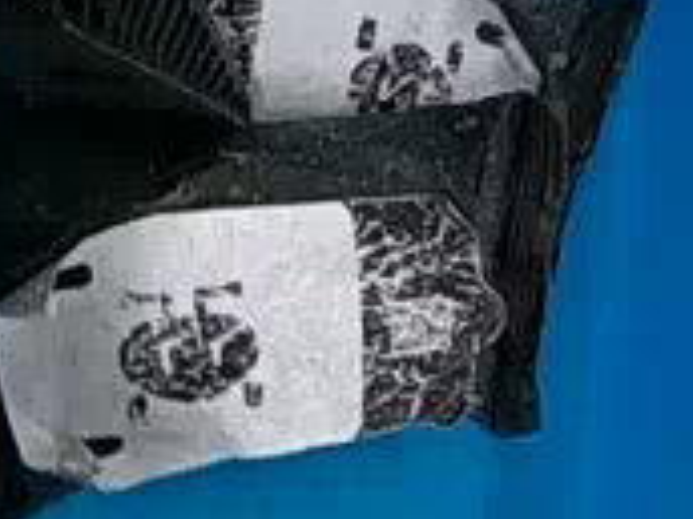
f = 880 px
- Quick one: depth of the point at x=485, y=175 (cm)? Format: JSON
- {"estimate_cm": 19.4}
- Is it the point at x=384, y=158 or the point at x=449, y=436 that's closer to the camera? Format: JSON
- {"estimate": "point at x=384, y=158"}
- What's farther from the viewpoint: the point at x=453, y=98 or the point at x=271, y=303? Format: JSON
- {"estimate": "point at x=453, y=98"}
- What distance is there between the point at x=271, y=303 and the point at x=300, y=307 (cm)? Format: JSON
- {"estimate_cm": 0.6}
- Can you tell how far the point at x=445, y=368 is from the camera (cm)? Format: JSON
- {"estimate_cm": 19.0}
